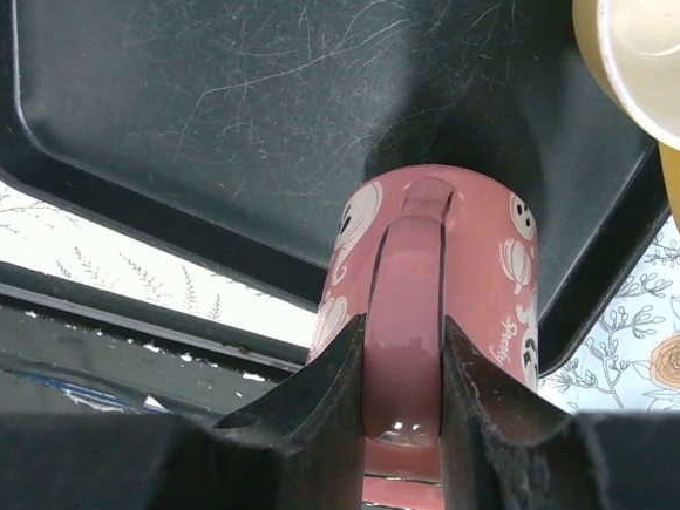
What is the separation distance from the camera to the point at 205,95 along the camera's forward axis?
0.878ft

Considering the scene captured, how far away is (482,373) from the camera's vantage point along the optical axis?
0.093 m

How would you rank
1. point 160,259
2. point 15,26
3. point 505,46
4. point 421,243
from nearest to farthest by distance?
1. point 421,243
2. point 505,46
3. point 15,26
4. point 160,259

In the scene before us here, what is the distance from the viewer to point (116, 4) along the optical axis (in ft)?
0.850

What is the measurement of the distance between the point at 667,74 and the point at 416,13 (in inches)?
4.21

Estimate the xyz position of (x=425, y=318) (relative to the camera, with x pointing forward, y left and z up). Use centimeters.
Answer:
(12.0, -2.1, -1.5)

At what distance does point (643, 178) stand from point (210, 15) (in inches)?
8.54

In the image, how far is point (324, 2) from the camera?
0.231 meters

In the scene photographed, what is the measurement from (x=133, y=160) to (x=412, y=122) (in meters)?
0.159

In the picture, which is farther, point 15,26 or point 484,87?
point 15,26

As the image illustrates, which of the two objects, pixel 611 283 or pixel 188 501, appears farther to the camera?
pixel 611 283

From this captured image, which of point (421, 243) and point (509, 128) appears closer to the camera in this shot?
point (421, 243)

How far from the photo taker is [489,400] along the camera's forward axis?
0.080 metres

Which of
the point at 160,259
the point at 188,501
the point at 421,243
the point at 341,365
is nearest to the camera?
the point at 188,501

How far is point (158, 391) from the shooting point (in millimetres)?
384

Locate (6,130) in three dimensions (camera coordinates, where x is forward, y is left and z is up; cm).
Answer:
(30.0, 18.0, 6.8)

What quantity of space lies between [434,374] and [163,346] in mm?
287

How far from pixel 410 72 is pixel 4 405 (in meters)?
0.409

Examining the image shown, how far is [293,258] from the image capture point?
0.973 ft

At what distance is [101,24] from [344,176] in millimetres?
140

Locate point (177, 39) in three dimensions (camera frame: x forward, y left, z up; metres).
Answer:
(0.259, 0.078, 0.105)

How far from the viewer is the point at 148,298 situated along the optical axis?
0.345 m

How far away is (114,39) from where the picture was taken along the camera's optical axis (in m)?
0.268
